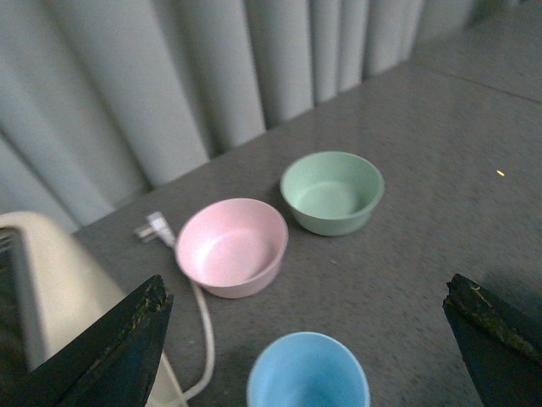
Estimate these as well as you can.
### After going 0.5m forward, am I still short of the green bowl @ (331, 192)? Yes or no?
No.

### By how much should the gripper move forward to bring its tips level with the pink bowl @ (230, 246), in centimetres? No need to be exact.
25cm.

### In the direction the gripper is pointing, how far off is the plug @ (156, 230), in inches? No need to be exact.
11in in the pointing direction.

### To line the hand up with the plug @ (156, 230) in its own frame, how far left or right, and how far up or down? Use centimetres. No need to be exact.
The gripper should go 15cm to the left and 16cm down.

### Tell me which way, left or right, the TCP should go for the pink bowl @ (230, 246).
Pretty sure it's left.

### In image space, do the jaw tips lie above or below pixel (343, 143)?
The jaw tips appear below pixel (343, 143) in the picture.

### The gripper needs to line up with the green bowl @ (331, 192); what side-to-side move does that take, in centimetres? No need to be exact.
About 7cm to the right, I think.

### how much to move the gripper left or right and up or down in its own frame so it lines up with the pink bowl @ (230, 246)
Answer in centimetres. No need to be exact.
It's 6cm to the left and 17cm down.

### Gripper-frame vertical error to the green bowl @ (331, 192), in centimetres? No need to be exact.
Move the gripper 14cm down.

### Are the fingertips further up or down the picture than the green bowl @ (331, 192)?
In the picture, the fingertips appear further down.

